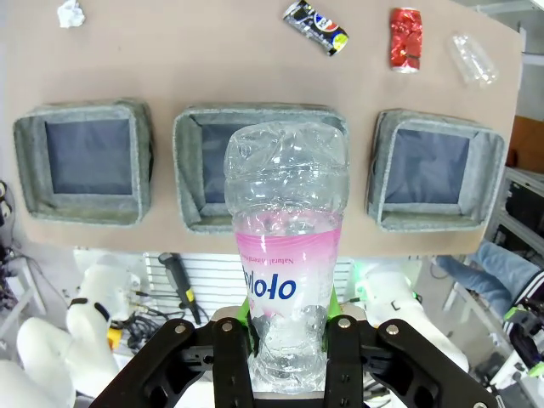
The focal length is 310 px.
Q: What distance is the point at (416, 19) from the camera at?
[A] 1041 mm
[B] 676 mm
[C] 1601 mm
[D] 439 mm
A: [D]
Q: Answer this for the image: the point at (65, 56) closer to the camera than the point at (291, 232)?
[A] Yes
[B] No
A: [B]
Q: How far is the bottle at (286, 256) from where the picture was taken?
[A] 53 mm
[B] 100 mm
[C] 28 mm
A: [B]
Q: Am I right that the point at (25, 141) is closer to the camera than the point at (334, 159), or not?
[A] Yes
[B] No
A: [B]
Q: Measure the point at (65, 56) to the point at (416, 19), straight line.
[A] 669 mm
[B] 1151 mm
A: [A]
